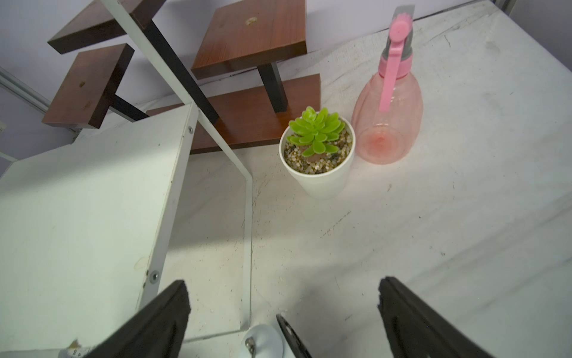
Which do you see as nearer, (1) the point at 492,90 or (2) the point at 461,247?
(2) the point at 461,247

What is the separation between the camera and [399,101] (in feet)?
0.709

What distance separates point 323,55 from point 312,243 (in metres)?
0.400

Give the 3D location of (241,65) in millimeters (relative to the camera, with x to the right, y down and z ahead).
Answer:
(-51, -126, 250)

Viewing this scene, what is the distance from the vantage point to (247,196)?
0.339 m

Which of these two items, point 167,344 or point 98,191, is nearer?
point 167,344

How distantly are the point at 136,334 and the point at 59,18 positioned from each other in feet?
2.230

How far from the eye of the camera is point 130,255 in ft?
0.472

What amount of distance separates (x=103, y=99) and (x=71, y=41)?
0.096 metres

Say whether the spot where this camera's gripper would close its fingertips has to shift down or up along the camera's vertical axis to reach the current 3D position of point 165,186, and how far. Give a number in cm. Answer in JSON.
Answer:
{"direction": "up", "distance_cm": 4.1}

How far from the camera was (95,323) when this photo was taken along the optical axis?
127 mm

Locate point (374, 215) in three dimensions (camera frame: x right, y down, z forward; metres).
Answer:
(0.123, 0.050, 0.266)

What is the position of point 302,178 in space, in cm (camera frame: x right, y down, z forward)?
(2.4, 0.4, 23.3)

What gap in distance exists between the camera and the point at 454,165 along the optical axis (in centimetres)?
26.8

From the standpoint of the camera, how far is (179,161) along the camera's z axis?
0.588 feet

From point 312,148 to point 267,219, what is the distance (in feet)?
0.455

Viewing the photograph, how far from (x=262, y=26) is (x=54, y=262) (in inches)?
11.96

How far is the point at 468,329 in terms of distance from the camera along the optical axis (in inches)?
7.58

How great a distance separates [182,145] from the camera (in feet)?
0.614

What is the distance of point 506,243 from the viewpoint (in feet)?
0.705

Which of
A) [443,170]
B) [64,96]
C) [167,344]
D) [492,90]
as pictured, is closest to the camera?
[167,344]

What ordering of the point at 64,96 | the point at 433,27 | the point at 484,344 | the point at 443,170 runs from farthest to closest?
1. the point at 433,27
2. the point at 64,96
3. the point at 443,170
4. the point at 484,344

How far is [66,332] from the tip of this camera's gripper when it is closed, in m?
0.151

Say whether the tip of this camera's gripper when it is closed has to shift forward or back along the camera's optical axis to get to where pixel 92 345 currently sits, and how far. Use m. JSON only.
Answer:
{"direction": "forward", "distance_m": 0.026}

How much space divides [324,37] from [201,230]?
463mm

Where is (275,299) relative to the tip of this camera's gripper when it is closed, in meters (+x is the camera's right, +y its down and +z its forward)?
(-0.010, 0.095, 0.156)

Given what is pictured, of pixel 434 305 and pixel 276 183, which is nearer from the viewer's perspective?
pixel 434 305
